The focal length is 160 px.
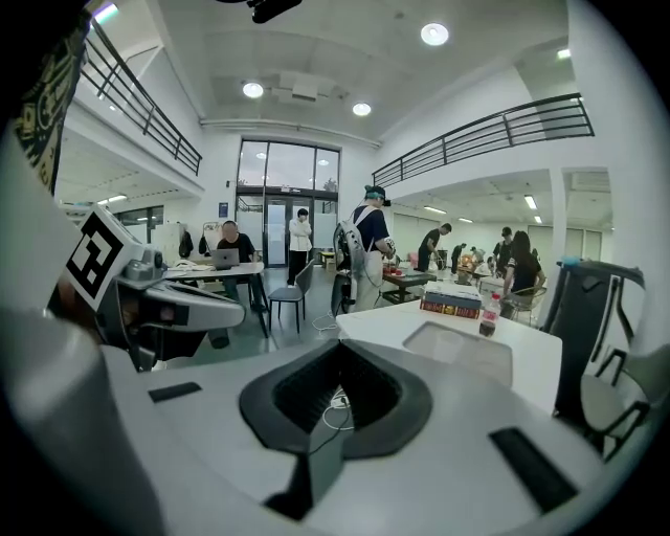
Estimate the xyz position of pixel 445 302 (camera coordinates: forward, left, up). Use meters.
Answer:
(0.623, -0.463, -0.164)

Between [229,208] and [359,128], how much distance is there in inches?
197.94

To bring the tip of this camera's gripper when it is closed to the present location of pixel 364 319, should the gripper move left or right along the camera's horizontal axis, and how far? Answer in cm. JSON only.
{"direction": "right", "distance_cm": 10.0}

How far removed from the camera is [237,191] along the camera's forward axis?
4.370 metres

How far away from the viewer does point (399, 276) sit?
1.705 meters

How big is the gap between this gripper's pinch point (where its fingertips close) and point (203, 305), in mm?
122

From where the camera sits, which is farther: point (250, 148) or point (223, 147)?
point (250, 148)

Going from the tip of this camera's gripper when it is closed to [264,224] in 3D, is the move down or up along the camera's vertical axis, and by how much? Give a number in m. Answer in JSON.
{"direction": "up", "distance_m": 1.418}

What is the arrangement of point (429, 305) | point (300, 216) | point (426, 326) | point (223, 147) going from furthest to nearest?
point (223, 147) > point (300, 216) > point (429, 305) > point (426, 326)

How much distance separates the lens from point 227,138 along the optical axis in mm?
3695

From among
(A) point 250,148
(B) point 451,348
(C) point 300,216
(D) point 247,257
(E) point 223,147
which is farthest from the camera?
(A) point 250,148

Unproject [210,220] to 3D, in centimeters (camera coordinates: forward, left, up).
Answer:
(400.0, 404.7, 139.7)

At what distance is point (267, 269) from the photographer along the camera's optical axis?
507.5 centimetres

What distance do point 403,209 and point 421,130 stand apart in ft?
9.725

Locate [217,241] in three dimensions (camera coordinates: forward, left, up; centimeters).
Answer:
(409.2, 379.8, 73.6)

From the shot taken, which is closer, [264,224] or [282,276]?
[282,276]

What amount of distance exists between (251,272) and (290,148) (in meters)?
5.410

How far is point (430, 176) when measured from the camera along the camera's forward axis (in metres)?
3.170

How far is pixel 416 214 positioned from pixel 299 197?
14.612 ft

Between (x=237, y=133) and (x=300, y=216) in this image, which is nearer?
(x=300, y=216)

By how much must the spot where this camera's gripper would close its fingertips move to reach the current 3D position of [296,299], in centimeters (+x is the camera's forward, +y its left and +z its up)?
(147.4, 45.3, -30.5)

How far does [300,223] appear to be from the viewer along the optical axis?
3121mm

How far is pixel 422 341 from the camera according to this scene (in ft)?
1.398

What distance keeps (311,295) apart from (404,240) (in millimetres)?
4671

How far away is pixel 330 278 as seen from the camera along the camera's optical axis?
4.102 m

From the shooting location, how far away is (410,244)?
6.041 m

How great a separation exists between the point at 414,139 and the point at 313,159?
134.62 inches
